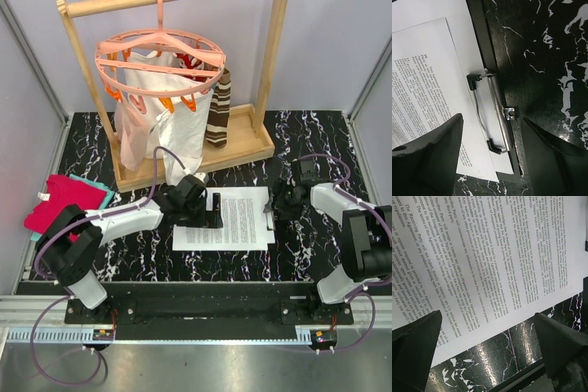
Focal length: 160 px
[request] How much larger is the depth of the metal clip seen at (x=496, y=102) than that of the point at (x=449, y=178)?
[reply] ~5.3 centimetres
[request] Given the point at (x=463, y=27) and the point at (x=499, y=116), return the one farther from the camera.
[reply] the point at (x=499, y=116)
[request] Is the point at (x=473, y=185) further away from the camera than the folder seen at (x=487, y=61)? Reply YES or NO.
[reply] YES
[request] I'd like to know which is nearer the camera: the point at (x=586, y=38) or the point at (x=459, y=63).
[reply] the point at (x=586, y=38)
[request] What depth would a depth sensor at the camera report for the point at (x=464, y=84)?
[reply] ~16.0 centimetres
[request] Could you work out the distance between the metal clip seen at (x=496, y=102) and the folder seen at (x=487, y=61)?
[reply] ~4.1 centimetres
